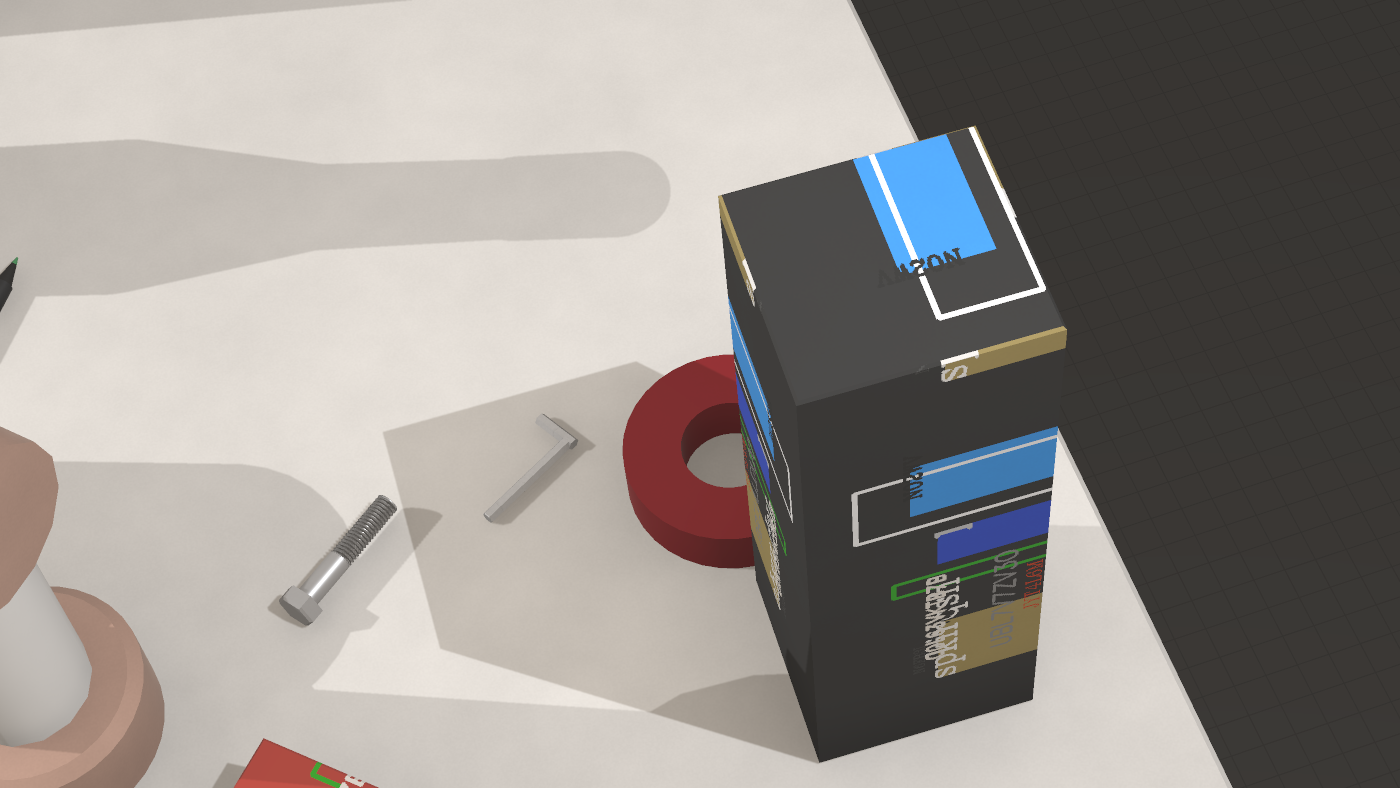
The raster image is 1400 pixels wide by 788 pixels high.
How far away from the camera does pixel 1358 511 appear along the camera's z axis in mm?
1582

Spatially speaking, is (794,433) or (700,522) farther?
(700,522)

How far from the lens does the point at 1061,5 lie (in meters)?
1.810

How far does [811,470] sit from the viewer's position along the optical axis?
0.657 metres

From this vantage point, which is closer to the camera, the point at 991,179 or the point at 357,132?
the point at 991,179

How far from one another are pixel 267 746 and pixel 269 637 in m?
0.059

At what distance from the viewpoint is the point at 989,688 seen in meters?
0.793

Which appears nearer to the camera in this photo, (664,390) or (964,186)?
(964,186)

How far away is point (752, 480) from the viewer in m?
0.768

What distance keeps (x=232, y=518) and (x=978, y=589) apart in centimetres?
26.5

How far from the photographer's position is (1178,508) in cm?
159.1

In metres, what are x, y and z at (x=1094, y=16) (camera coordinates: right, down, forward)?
(0.271, -0.259, 1.803)

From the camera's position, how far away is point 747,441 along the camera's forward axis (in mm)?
753

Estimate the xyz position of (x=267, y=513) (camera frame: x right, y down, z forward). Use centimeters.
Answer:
(-14.2, 3.9, 86.4)

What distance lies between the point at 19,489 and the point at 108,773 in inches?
5.18

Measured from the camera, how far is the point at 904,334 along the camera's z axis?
63.8 centimetres

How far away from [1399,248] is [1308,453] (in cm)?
16.9

